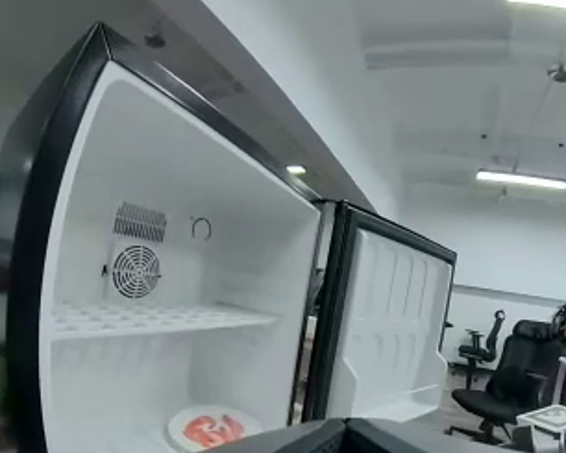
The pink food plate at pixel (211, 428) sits 15.5 inches from the camera.
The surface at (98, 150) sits 11.6 inches from the camera.
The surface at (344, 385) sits 16.3 inches from the camera.
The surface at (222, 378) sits 19.4 inches from the camera.
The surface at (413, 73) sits 104.9 inches from the camera.
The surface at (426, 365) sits 22.4 inches from the camera.
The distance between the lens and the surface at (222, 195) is 17.2 inches.
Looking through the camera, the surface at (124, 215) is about 16.2 inches away.
